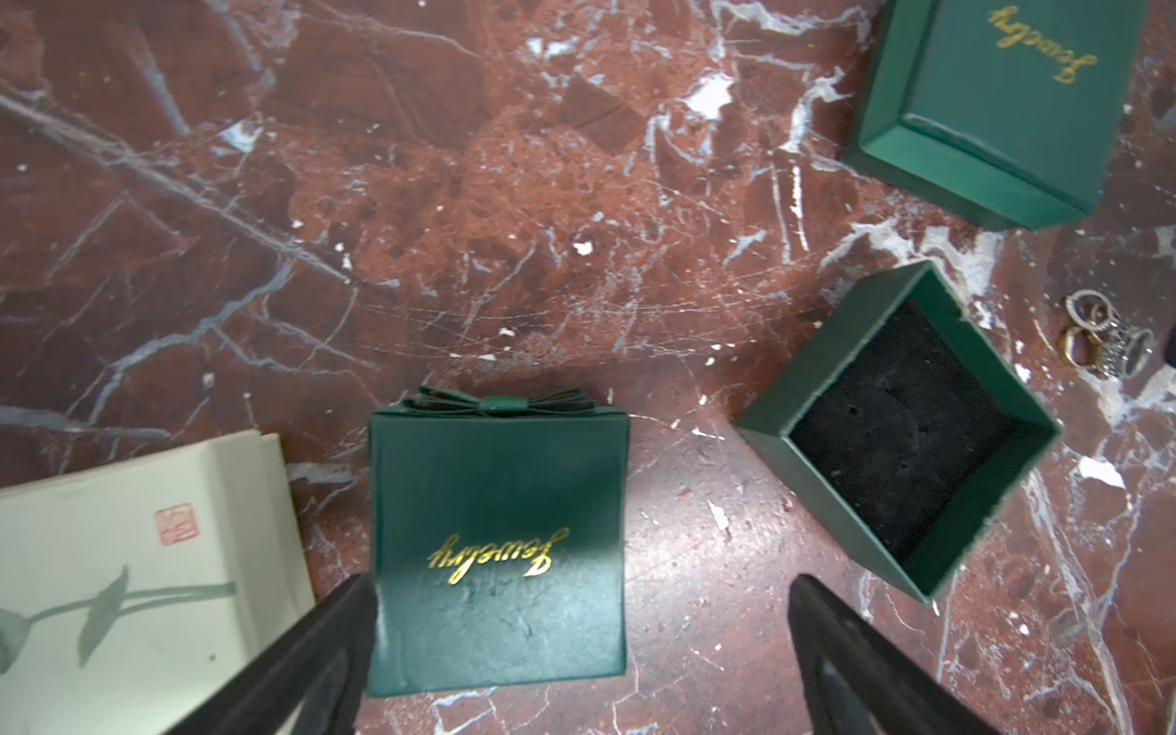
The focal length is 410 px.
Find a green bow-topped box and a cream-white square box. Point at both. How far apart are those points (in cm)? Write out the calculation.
Green bow-topped box: at (496, 476), depth ≈ 13.4 cm
Cream-white square box: at (153, 562), depth ≈ 10.5 cm
Difference in the image plane ≈ 8.3 cm
Depth difference = 13.4 − 10.5 = 2.9 cm
Total distance = √(difference in the image plane² + depth difference²) = √(8.3² + 2.9²) = 8.8 cm
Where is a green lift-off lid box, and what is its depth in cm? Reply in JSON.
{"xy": [896, 427], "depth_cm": 15.8}
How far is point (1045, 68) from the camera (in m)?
0.144
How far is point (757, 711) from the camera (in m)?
0.169
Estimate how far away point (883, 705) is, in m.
0.065
